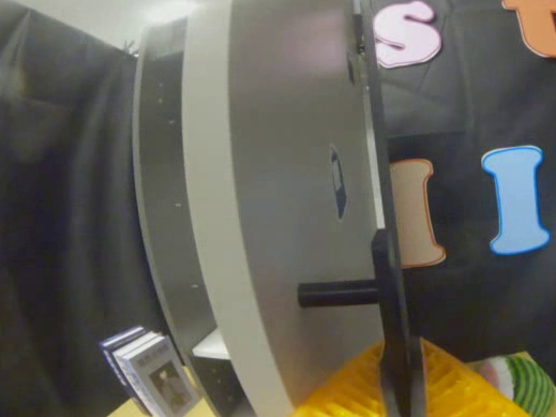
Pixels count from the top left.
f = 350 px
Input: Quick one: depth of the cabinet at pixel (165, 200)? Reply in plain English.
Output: 570mm.
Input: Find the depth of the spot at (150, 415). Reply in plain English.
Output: I'd say 706mm.
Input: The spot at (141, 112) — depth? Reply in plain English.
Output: Approximately 511mm.
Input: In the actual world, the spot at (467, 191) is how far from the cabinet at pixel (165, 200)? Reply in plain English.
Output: Just about 681mm.
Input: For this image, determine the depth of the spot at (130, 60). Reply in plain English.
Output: That's 1128mm.
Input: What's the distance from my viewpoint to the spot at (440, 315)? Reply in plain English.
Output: Looks like 831mm.
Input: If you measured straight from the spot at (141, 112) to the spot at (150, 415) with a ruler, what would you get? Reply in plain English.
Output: About 784mm.
